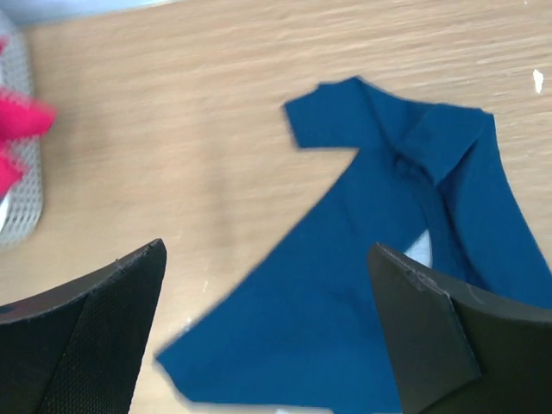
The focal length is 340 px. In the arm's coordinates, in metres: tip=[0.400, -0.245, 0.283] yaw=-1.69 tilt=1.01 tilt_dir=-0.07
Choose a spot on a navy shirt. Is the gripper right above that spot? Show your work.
Navy shirt: at (354, 233)
Going straight down, the gripper lands at: (287, 252)
Gap right in the picture ≈ 0.081 m
Gap up in the picture ≈ 0.023 m
Picture right, in the arm's axes = (cos(yaw), sin(yaw)) = (cos(-1.69), sin(-1.69)) = (-0.119, -0.993)
Picture up, in the arm's axes = (-sin(yaw), cos(yaw)) = (0.993, -0.119)
Move = gap right × picture right + gap up × picture up = 0.081 × (-0.119, -0.993) + 0.023 × (0.993, -0.119) = (0.013, -0.083) m
New position = tip + move = (0.400, -0.245) + (0.013, -0.083) = (0.413, -0.328) m
Distance to move = √(0.013² + (-0.083)²) = 0.084 m
Lined up (within 0.02 m)? 0.084 ≥ 0.02, so no
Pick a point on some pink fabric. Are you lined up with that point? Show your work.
Pink fabric: at (17, 129)
Going straight down, the gripper lands at: (287, 252)
Gap right in the picture ≈ -0.278 m
Gap up in the picture ≈ 0.125 m
Picture right, in the arm's axes = (cos(yaw), sin(yaw)) = (cos(-1.69), sin(-1.69)) = (-0.119, -0.993)
Picture up, in the arm's axes = (-sin(yaw), cos(yaw)) = (0.993, -0.119)
Move = gap right × picture right + gap up × picture up = -0.278 × (-0.119, -0.993) + 0.125 × (0.993, -0.119) = (0.157, 0.261) m
New position = tip + move = (0.400, -0.245) + (0.157, 0.261) = (0.557, 0.016) m
Distance to move = √(0.157² + 0.261²) = 0.305 m
Lined up (within 0.02 m)? 0.305 ≥ 0.02, so no
